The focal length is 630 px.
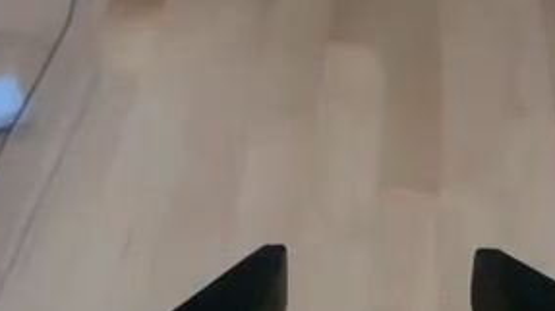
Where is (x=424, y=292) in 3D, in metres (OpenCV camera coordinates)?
(0.096, 0.089, 0.400)

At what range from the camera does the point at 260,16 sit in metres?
0.53

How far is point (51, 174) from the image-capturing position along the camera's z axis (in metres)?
0.44

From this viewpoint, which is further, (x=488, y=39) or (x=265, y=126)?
(x=488, y=39)

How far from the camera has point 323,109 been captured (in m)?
0.48

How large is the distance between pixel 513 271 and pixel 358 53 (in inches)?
17.07

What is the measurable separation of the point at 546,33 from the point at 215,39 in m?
0.28

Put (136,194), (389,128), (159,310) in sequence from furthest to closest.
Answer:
(389,128) → (136,194) → (159,310)

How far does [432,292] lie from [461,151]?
0.383 feet

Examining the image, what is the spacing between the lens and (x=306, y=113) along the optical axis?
47.6 cm

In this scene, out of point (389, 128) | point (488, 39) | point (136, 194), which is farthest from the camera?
point (488, 39)

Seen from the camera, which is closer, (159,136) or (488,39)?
(159,136)

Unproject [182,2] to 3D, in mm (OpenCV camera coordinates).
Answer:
(-79, -129, 537)

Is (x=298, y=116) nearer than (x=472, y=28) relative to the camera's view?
Yes

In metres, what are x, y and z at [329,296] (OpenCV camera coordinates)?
(0.034, 0.090, 0.397)

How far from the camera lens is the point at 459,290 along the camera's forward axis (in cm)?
40.1

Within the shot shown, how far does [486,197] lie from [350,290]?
0.12m

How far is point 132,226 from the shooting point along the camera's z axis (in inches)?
16.59

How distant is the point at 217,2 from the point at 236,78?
8.5 cm

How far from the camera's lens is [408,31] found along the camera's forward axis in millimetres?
527

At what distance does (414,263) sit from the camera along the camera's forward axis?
411 millimetres

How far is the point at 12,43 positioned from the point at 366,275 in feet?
1.08

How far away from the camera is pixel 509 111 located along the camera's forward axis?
1.586 ft
